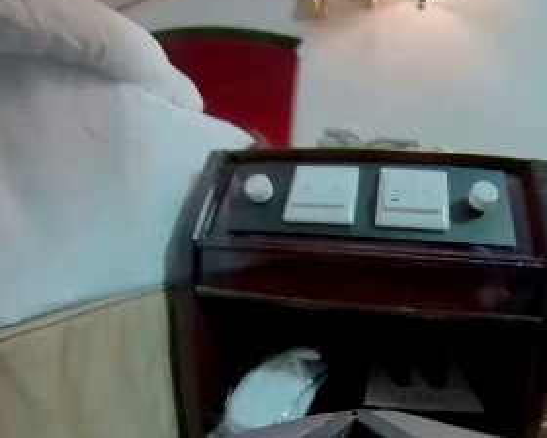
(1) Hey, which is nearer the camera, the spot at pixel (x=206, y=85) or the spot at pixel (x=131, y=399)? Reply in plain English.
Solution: Looking at the spot at pixel (x=206, y=85) and the spot at pixel (x=131, y=399), the camera sits closer to the spot at pixel (x=131, y=399).
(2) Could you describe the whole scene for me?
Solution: It looks like a bedroom, perhaps in a hotel, with white bedding on the left and a red headboard with a dark edge behind it. A dark reddish-brown wooden cabinet on the right has a control panel with white switches and knobs, and an open compartment below holding a white item in clear wrapping. The wall behind is pale and lit by a warm light near the top.
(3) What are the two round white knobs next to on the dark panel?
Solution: They are next to the two square white switch plates, one knob on either side of the pair.
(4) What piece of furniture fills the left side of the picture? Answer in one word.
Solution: Bed
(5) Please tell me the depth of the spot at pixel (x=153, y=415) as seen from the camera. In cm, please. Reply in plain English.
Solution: The camera's distance to the spot at pixel (x=153, y=415) comes out to 38.2cm.
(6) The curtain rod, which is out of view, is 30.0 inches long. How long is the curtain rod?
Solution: 30.0 inches
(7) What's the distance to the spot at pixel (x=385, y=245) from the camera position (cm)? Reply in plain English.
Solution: The spot at pixel (x=385, y=245) sits 32.2cm from the camera.
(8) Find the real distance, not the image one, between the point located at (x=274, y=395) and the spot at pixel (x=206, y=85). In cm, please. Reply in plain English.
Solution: Straight-line distance, the point located at (x=274, y=395) to the spot at pixel (x=206, y=85): 100.5cm.
